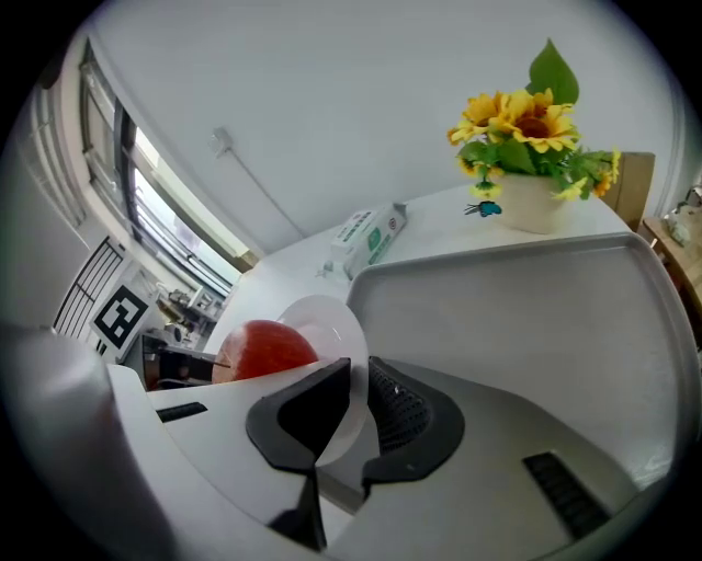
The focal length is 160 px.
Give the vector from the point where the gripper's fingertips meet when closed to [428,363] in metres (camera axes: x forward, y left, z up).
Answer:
(0.025, -0.071, -0.023)

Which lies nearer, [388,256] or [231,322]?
[388,256]

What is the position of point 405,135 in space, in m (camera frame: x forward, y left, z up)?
(0.346, -0.128, 0.377)

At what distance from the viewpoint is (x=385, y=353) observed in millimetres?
157

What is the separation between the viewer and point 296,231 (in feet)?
2.277

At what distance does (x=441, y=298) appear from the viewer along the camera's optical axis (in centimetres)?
16.0

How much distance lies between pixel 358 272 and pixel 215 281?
2.558 m

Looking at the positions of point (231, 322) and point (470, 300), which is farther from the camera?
point (231, 322)

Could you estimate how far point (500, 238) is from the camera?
6.90 inches

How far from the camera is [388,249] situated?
0.929 feet

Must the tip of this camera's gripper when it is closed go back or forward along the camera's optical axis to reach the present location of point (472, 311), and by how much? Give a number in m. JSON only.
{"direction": "forward", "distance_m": 0.029}

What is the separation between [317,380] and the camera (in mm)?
75

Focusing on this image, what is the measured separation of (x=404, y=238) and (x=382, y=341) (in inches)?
7.35

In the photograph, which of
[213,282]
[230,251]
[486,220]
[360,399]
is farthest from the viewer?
[213,282]

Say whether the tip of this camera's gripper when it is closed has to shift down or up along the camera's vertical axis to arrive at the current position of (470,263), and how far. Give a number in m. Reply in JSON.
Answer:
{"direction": "up", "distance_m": 0.069}

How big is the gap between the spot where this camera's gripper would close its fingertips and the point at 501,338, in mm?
129

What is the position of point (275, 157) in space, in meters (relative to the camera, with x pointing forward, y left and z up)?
(0.445, 0.267, 0.402)

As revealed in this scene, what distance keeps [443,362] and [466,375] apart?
0.074 ft

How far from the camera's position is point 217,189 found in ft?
1.820

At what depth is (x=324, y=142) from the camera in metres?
0.398

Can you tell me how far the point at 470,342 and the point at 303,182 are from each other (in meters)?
0.616

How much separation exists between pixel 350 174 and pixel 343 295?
0.400 m

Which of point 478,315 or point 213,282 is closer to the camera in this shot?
point 478,315

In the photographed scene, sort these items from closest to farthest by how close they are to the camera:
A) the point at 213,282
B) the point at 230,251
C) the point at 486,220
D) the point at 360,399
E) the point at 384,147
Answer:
the point at 360,399, the point at 486,220, the point at 384,147, the point at 230,251, the point at 213,282

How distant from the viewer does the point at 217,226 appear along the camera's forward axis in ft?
3.947

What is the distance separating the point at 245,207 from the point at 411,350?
82.1cm

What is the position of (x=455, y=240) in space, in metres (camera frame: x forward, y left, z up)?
(0.217, -0.144, 0.055)
